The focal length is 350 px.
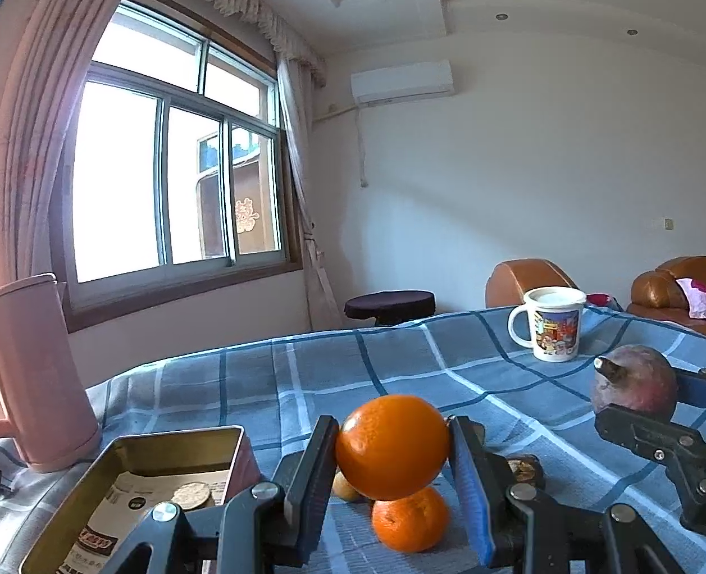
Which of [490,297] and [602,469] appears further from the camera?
[490,297]

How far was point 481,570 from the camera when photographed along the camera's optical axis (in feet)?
0.450

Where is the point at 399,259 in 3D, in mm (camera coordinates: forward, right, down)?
(2687, 356, -220)

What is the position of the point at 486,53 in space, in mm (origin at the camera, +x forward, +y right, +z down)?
(2200, 994, -1964)

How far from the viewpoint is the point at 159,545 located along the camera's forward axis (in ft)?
0.163

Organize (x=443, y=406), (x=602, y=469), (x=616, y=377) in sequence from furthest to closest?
(x=443, y=406)
(x=602, y=469)
(x=616, y=377)

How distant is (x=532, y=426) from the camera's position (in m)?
0.275

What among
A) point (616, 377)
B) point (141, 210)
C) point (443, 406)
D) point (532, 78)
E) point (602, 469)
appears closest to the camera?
point (616, 377)

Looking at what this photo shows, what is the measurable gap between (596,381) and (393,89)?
2.757 m

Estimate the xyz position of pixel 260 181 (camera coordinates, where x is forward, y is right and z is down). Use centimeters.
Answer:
(237.2, -67.7, -77.3)

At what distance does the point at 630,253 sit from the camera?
2.039 meters

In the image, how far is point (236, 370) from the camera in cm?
45.7

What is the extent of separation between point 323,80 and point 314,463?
316.4 centimetres

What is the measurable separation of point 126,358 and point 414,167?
7.511ft

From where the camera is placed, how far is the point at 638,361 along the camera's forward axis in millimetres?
115

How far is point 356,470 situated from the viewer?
0.308 feet

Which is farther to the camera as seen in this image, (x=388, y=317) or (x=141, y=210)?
(x=388, y=317)

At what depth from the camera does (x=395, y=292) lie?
255.0cm

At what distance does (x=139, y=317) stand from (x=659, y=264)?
11.086 ft

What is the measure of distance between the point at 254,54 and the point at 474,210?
198.0 cm

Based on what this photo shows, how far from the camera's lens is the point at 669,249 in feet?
6.235

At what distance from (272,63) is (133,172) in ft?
4.774

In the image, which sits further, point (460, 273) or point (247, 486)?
point (460, 273)
